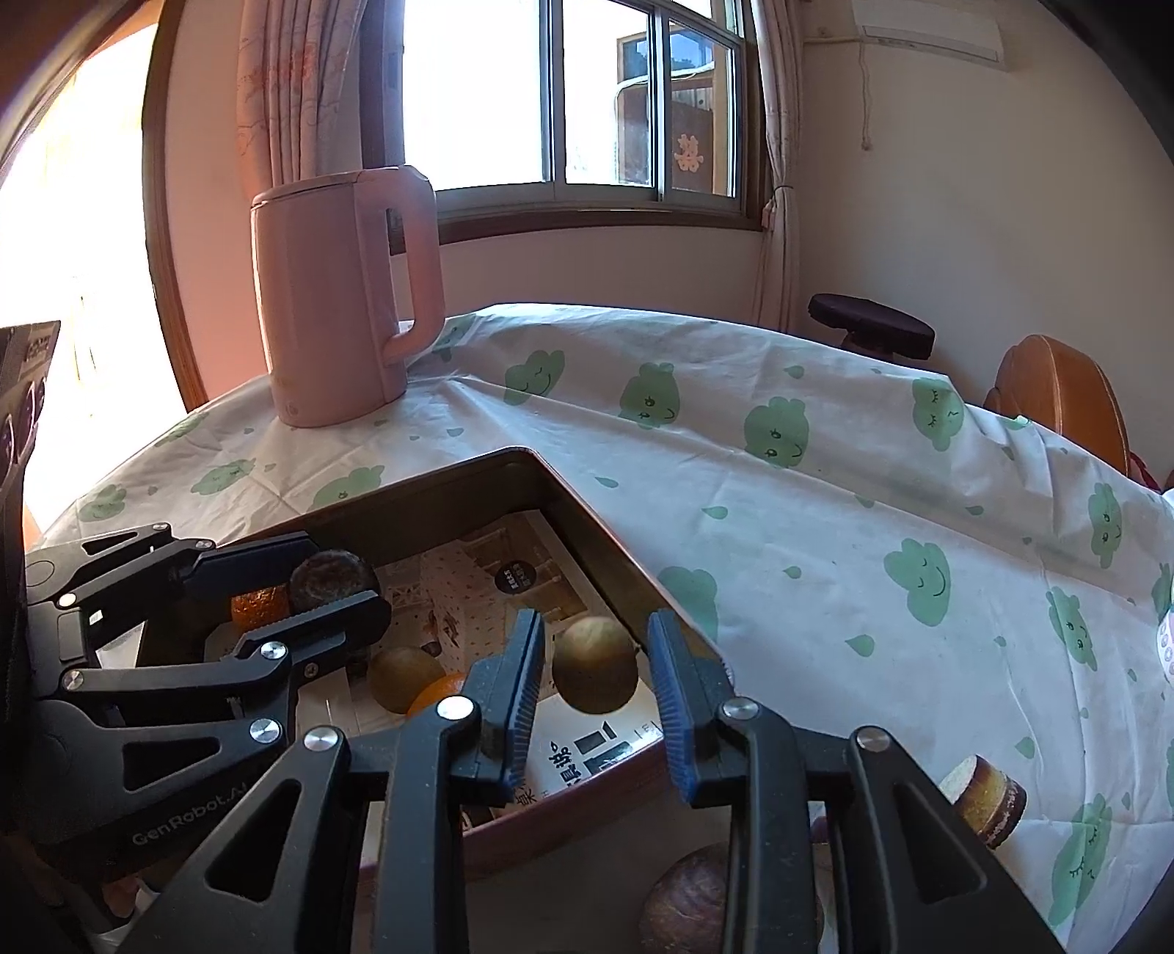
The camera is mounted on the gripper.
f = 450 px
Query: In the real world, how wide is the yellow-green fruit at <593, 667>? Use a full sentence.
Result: A gripper closing on the yellow-green fruit at <593, 667> needs an opening of about 0.8 inches.
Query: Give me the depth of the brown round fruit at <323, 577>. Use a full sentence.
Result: The brown round fruit at <323, 577> lies at roughly 5.2 inches from the camera.
